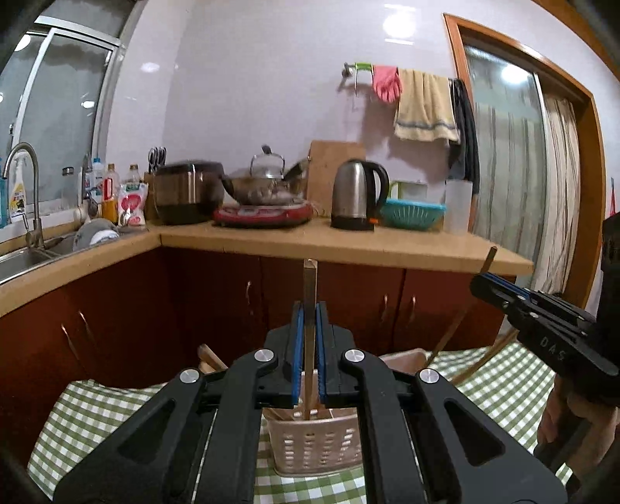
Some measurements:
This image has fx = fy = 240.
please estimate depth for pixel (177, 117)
From the viewpoint of this photo, pixel (177, 117) is 1119 mm away.

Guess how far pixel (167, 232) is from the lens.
The scene depth at pixel (167, 232) is 664 mm.

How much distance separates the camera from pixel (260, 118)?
The distance from the camera to pixel (260, 118) is 1048 mm.

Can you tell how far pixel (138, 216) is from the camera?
The image puts pixel (138, 216) at a depth of 772 mm.

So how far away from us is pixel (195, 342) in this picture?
Pixel (195, 342) appears at a camera distance of 734 mm.

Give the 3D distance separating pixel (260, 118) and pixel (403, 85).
Between pixel (260, 118) and pixel (403, 85), the distance is 703 mm.

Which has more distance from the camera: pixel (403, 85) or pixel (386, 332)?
Between pixel (386, 332) and pixel (403, 85), the more distant from the lens is pixel (403, 85).

